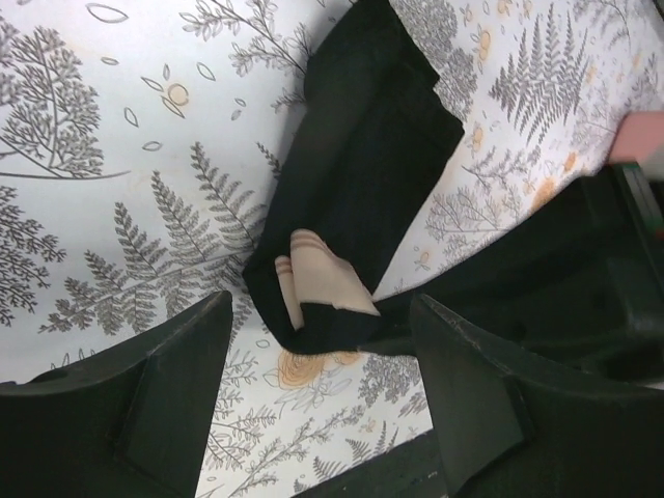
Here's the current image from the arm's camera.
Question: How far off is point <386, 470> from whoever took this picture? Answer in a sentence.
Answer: It's about 36.6 centimeters away.

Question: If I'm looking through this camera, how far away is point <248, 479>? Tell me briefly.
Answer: Roughly 24.8 centimeters.

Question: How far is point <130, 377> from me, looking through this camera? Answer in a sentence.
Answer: The camera is 7.5 centimeters from point <130, 377>.

